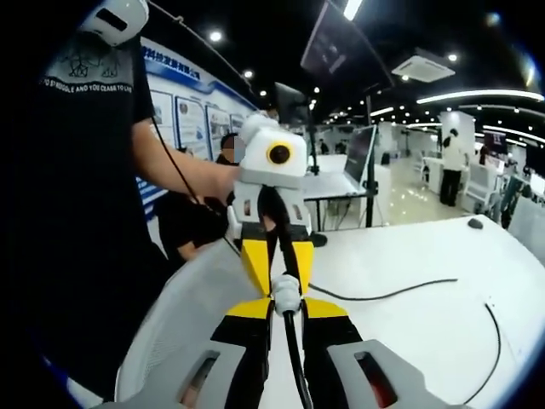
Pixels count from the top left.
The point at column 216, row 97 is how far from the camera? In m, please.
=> Approximately 2.400 meters
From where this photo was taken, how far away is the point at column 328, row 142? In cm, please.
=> Approximately 506.2 centimeters
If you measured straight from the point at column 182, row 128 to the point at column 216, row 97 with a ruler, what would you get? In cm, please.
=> Approximately 117.2 centimeters
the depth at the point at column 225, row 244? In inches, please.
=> Approximately 14.7 inches
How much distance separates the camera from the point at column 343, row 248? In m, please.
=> Approximately 0.547 meters
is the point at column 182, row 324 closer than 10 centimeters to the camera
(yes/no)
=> No
